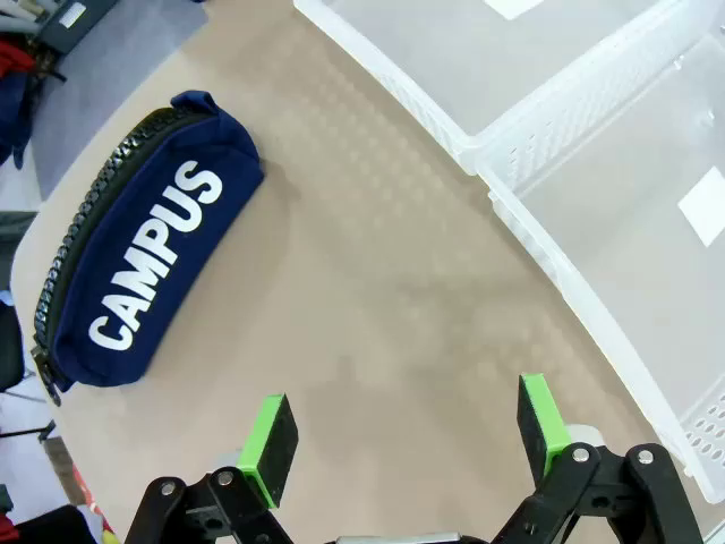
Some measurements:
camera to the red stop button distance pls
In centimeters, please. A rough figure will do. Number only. not found
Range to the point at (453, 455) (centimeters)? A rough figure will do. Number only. 23
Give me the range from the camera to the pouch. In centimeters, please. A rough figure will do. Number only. 26
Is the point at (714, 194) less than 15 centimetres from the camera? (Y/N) N
